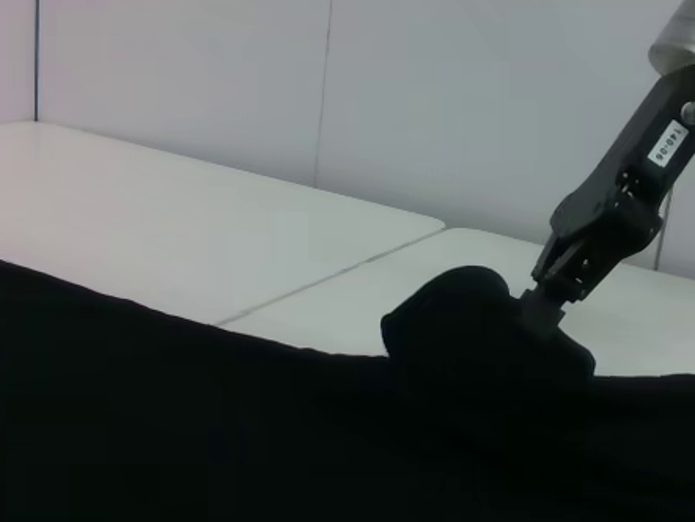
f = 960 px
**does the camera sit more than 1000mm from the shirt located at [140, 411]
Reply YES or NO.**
NO

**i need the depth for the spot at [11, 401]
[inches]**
approximately 19.2in

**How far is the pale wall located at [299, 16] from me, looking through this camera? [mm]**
approximately 979mm

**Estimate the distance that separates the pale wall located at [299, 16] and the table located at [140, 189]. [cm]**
approximately 23.9cm

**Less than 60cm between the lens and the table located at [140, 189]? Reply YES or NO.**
NO

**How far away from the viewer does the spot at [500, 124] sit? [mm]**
approximately 903mm

